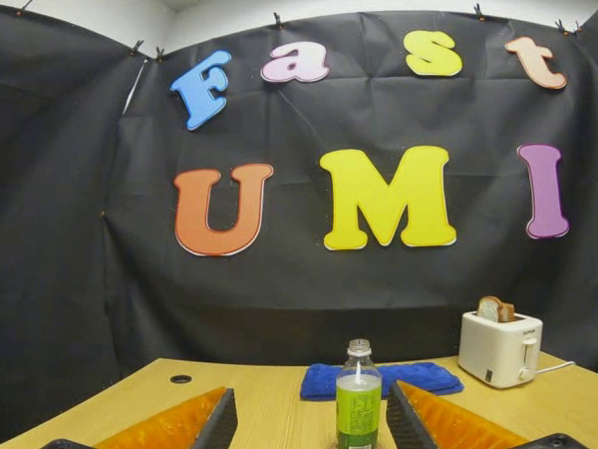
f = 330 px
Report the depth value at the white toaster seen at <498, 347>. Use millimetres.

459 millimetres

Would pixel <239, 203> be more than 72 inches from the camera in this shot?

no

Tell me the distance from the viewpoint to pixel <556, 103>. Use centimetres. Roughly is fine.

68 centimetres

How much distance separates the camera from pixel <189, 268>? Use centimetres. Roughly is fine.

79 centimetres

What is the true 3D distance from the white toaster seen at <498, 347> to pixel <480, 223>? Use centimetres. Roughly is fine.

36 centimetres

